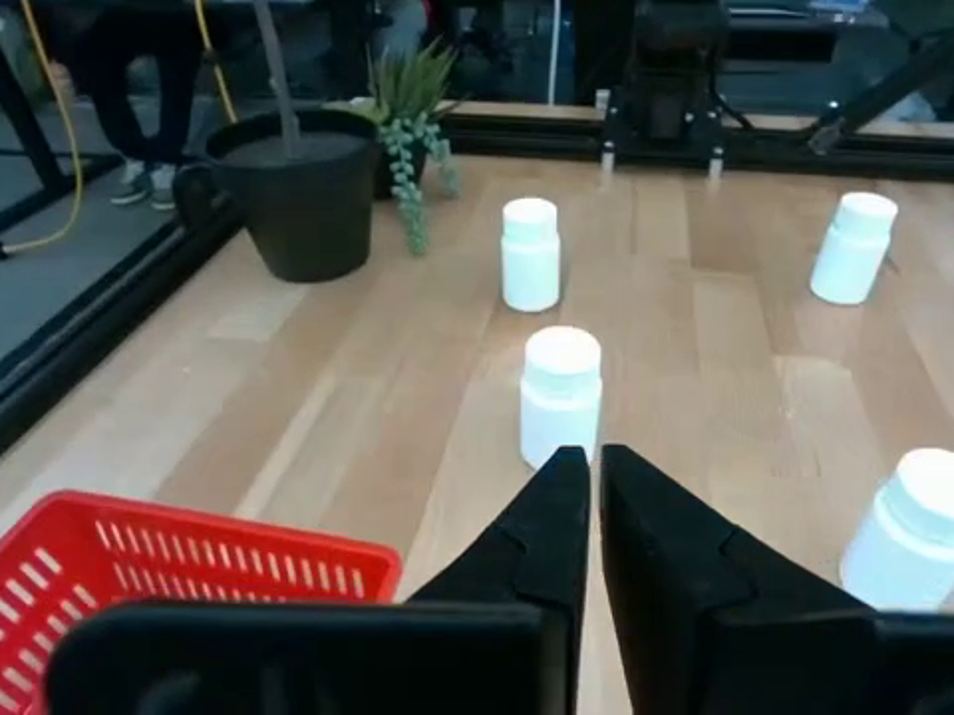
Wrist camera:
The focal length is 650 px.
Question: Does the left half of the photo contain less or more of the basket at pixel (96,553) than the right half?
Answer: More.

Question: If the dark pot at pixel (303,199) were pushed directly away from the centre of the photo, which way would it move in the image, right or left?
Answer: Left.

